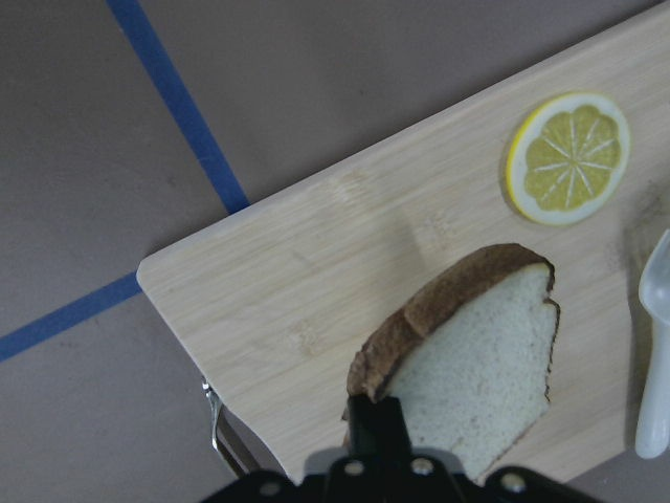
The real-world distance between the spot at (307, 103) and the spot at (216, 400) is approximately 0.145 m.
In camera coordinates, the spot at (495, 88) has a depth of 0.203 m.
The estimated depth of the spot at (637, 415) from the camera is 0.288 m.
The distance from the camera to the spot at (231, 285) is 0.205 m.
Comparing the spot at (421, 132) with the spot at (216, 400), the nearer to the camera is the spot at (421, 132).
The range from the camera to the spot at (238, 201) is 0.207 m.
